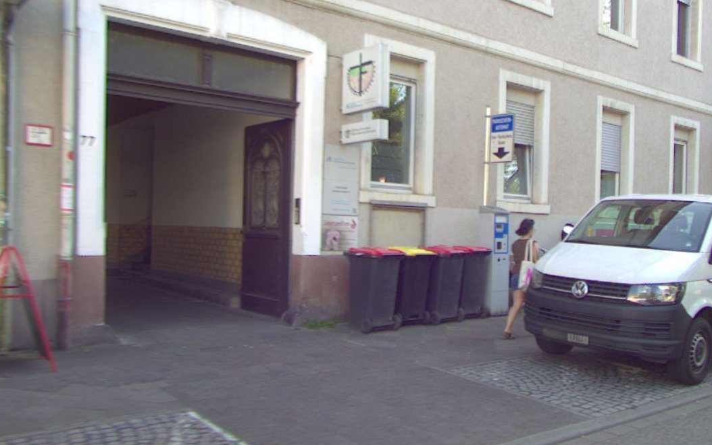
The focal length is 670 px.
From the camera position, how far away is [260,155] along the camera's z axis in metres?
9.88

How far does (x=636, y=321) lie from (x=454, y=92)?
17.2 feet

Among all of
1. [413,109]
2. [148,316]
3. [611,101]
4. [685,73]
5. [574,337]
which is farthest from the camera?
[685,73]

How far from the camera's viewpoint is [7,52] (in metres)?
6.72

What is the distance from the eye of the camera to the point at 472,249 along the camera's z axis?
9797 millimetres

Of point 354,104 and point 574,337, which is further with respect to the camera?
point 354,104

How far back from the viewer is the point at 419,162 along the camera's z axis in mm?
10354

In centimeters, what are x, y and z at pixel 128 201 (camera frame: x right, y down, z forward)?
(-523, -47, 1556)

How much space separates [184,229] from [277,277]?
3.70 m

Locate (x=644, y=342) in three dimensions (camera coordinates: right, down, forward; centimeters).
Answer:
(280, 112, 641)

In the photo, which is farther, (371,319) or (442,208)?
(442,208)

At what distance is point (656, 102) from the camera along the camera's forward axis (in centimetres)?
1435

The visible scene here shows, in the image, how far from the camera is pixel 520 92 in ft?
38.9

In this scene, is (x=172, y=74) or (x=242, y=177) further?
(x=242, y=177)

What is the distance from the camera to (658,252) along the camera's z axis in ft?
22.2

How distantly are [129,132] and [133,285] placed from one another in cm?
447

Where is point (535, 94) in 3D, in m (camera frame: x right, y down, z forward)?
(3.25, -2.23, 12.10)

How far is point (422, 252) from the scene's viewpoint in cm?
913

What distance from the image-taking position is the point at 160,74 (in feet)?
26.4

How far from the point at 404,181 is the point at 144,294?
15.4ft

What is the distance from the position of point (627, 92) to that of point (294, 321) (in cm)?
886

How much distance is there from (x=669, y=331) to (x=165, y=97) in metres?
6.07

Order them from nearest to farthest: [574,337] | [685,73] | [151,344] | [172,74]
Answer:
[574,337] < [151,344] < [172,74] < [685,73]
